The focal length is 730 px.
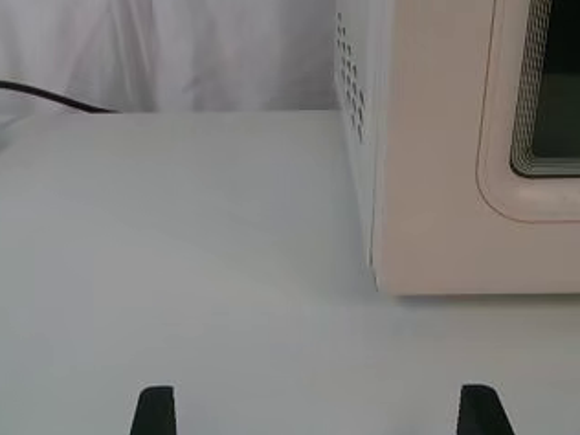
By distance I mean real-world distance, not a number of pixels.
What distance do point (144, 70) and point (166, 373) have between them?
382 mm

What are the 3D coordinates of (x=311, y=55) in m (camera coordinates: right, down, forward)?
(0.018, -0.141, 0.628)

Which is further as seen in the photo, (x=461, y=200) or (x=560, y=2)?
(x=461, y=200)

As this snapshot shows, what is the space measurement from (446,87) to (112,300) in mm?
192

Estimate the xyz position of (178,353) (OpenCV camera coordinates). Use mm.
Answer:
(-49, 59, 326)

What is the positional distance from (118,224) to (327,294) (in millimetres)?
140

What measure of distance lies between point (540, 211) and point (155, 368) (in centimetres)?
17.9

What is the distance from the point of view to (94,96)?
644 millimetres

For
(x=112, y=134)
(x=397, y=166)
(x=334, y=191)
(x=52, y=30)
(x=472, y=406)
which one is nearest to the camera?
(x=472, y=406)

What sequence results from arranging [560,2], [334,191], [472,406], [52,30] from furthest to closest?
1. [52,30]
2. [334,191]
3. [560,2]
4. [472,406]

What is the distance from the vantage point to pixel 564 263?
32.9cm

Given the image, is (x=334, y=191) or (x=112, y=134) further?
(x=112, y=134)

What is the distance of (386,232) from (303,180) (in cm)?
16.1

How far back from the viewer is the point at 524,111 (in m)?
0.29

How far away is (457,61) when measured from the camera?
280 millimetres

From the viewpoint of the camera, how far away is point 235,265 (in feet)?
1.27

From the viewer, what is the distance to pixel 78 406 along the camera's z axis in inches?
11.71

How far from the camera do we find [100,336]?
0.34 meters

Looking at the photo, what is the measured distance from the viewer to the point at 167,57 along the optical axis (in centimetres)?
62.8

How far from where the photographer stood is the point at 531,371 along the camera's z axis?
31.0 cm

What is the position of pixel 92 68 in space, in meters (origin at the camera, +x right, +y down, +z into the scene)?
(-0.174, -0.132, 0.632)

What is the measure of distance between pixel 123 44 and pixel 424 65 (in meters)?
0.40

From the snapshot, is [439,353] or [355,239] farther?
[355,239]
